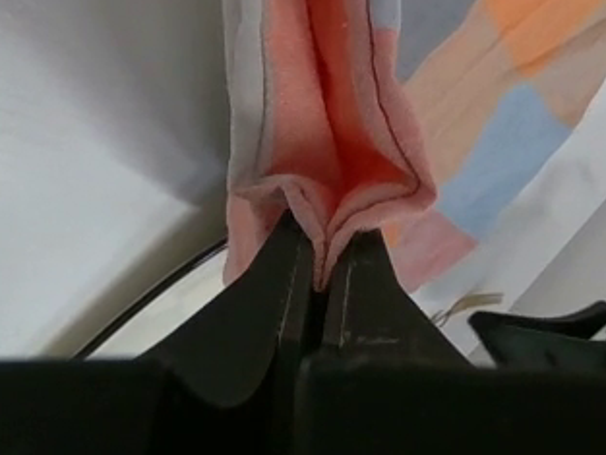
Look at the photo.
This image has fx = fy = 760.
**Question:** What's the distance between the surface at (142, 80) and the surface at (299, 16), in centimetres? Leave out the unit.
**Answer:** 11.5

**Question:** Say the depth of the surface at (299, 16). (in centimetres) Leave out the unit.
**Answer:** 16.2

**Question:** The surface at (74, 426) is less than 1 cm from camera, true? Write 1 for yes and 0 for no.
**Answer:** 0

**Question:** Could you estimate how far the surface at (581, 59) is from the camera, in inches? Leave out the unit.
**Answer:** 18.9

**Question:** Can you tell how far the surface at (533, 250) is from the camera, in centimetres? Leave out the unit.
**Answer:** 79.5

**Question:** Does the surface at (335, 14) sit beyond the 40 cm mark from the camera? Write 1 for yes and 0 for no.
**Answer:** 0

